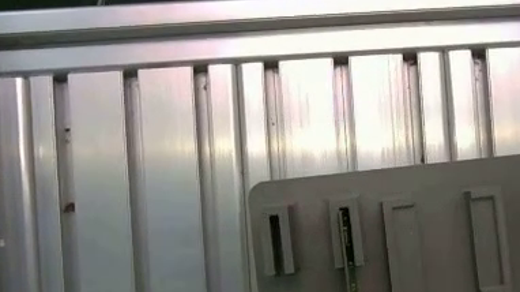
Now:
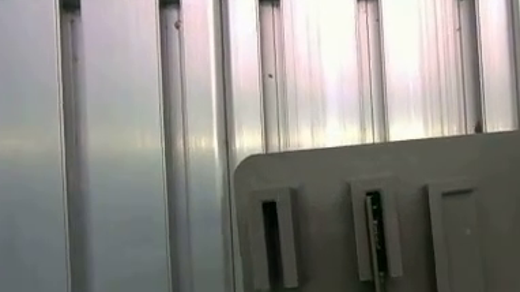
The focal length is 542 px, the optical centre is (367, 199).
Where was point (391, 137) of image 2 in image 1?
[358, 165]
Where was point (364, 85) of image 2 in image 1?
[339, 129]
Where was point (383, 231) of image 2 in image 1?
[350, 233]
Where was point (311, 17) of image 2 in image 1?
[301, 81]
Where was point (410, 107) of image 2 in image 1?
[372, 143]
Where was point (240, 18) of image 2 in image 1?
[250, 82]
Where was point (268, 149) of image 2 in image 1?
[272, 176]
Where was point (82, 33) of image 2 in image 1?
[139, 96]
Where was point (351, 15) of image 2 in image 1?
[330, 80]
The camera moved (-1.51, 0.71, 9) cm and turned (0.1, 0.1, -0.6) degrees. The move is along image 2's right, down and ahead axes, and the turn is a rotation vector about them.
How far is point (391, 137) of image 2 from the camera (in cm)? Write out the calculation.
Same point in image 1: (358, 165)
Lens distortion: small
Without the rotation = (358, 165) rotated by (-0.1, -0.1, 0.6) degrees = (357, 166)
Disparity in x = 357 - 391 = -34 px
Pixels from centre = 357 - 367 = -10 px
Depth = (focal length * move right - pixels from centre * move ahead) / disparity = (542 * (-1.51) - (-10) * 9) / (-34) = (-818.42 - (-90)) / (-34) = -728.42 / (-34) = 21.4 cm
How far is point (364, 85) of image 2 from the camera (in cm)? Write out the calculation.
Same point in image 1: (339, 129)
Lens distortion: small
Without the rotation = (339, 129) rotated by (-0.1, -0.1, 0.6) degrees = (339, 130)
Disparity in y = 130 - 85 = 45 px
Pixels from centre = 130 - 199 = -69 px
Depth = (focal length * move down - pixels from centre * move ahead) / disparity = (542 * 0.71 - (-69) * 9) / 45 = (384.82 - (-621)) / 45 = 1005.82 / 45 = 22.4 cm
